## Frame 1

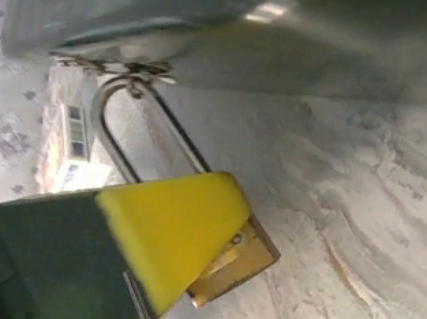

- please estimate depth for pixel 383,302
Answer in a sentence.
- By my estimate, pixel 383,302 is 5.7 inches from the camera.
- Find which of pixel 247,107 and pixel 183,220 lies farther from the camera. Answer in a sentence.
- Of pixel 247,107 and pixel 183,220, the one with the larger depth is pixel 247,107.
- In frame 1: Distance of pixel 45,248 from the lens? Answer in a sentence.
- The z-distance from the camera to pixel 45,248 is 5.4 inches.
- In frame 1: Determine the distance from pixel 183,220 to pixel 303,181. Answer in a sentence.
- The distance from pixel 183,220 to pixel 303,181 is 2.2 inches.
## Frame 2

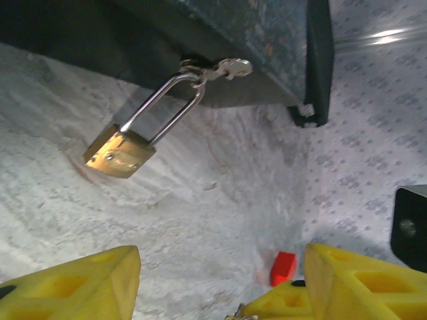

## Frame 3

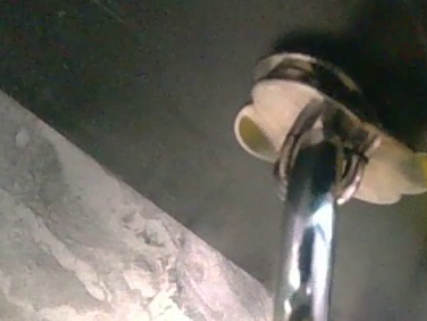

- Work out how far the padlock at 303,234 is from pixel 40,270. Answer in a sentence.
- From the padlock at 303,234 to pixel 40,270 it is 2.5 inches.
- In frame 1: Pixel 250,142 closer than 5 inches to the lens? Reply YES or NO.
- NO.
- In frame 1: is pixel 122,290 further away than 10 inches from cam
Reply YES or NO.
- NO.
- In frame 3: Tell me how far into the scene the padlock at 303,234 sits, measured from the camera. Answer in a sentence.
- The estimated depth of the padlock at 303,234 from the camera is 2.3 inches.
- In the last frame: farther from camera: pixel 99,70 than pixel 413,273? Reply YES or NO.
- NO.
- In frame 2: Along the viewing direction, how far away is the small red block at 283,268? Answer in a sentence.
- The distance between the lens and the small red block at 283,268 is 17.1 inches.
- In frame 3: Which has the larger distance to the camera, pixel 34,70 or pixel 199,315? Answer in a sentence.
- Of pixel 34,70 and pixel 199,315, the more remote from the camera is pixel 199,315.
